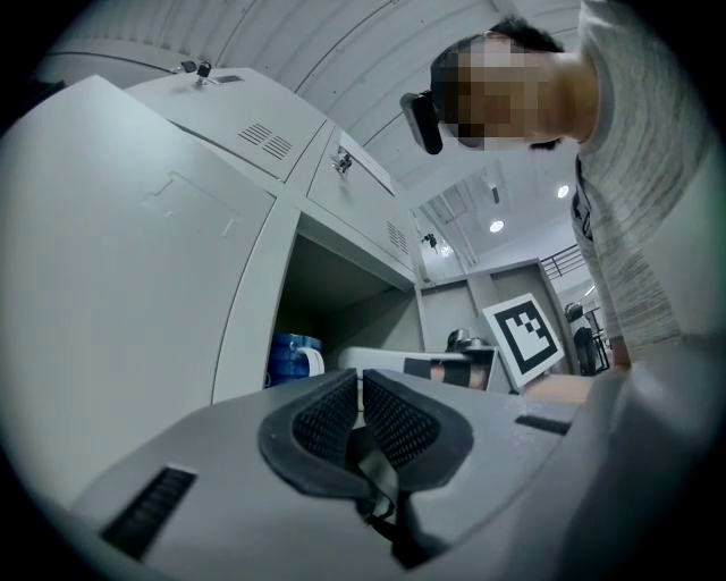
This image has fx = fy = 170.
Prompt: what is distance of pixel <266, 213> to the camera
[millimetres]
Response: ~138 mm

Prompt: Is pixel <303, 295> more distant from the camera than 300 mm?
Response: Yes

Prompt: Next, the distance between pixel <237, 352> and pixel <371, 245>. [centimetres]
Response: ~22 cm

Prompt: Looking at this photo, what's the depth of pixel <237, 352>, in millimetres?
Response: ~88 mm

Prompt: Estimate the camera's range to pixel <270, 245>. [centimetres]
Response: ~13 cm

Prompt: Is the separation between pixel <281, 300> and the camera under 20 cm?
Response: No

